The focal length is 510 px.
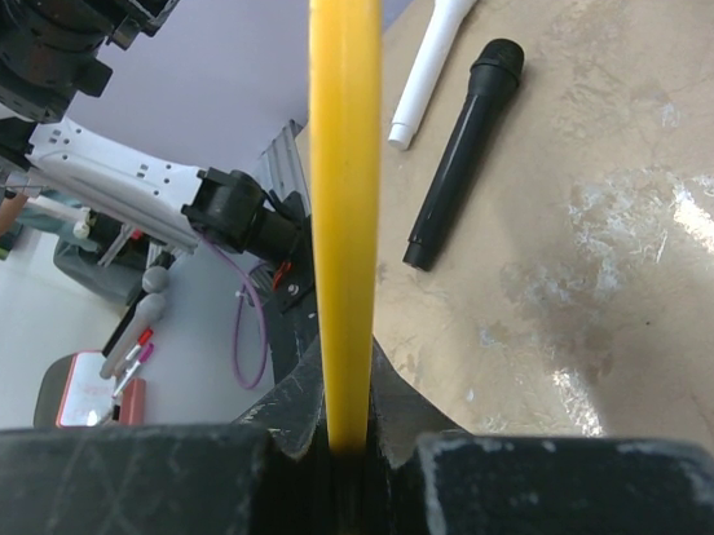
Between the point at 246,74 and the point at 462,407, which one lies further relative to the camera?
the point at 246,74

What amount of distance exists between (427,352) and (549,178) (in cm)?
17.9

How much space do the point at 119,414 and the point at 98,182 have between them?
467mm

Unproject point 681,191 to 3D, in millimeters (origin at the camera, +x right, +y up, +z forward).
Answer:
(216, 50, 339)

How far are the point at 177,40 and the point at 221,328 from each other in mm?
433

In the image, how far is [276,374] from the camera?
59.3 centimetres

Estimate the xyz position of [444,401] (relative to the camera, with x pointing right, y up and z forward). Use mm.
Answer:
(70, -108, 410)

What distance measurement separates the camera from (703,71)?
1.193 ft

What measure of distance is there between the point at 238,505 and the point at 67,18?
33.4 centimetres

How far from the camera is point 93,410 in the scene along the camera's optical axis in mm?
1413

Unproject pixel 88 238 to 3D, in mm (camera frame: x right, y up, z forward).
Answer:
(-870, 94, 1633)

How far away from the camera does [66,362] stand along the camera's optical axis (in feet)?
5.19

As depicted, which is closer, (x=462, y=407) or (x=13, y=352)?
(x=462, y=407)

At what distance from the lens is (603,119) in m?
0.41

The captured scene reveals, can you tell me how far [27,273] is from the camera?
2.66m

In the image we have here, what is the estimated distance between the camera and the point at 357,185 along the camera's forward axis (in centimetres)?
5.9

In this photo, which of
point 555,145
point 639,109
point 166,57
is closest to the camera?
point 639,109

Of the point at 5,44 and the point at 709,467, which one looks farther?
the point at 5,44

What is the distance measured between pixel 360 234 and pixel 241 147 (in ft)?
2.89

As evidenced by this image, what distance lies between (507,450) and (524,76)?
530mm

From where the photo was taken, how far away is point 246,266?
77.6cm

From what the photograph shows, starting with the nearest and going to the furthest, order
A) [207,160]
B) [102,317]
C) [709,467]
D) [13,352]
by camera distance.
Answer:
[709,467] < [207,160] < [13,352] < [102,317]

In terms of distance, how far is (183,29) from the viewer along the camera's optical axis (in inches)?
29.35
